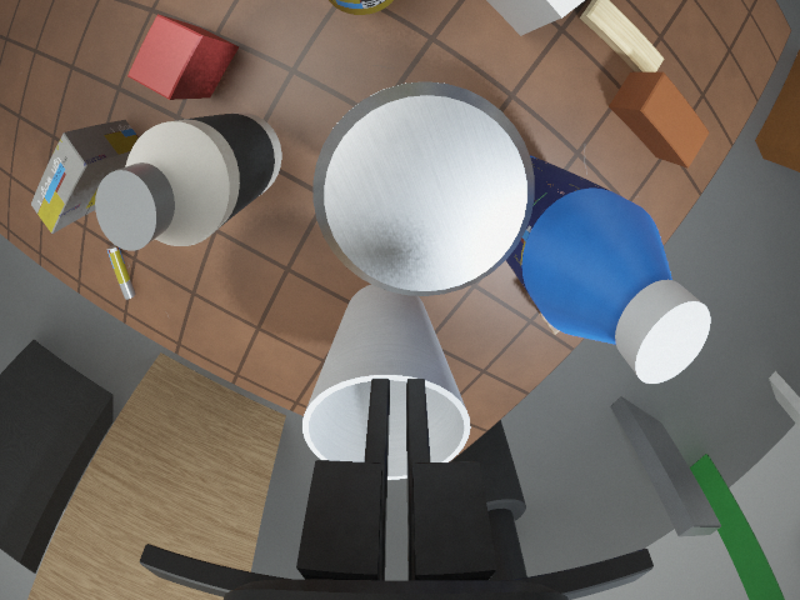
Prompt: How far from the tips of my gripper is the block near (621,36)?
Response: Around 23.8cm to the block near (621,36).

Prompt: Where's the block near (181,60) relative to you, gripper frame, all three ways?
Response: Move the gripper 10.5cm to the left, 11.8cm up and 8.4cm forward.

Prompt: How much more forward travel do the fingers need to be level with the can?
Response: Close to 1.6cm.

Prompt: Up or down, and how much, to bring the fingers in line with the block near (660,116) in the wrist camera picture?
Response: Moving 9.7cm up aligns it.

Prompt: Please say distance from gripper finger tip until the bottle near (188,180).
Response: 10.8cm, roughly.

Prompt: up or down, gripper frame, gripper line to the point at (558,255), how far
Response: Approximately 3.7cm up.

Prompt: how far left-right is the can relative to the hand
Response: 0.7cm to the right or so.

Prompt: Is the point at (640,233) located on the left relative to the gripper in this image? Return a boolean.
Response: false

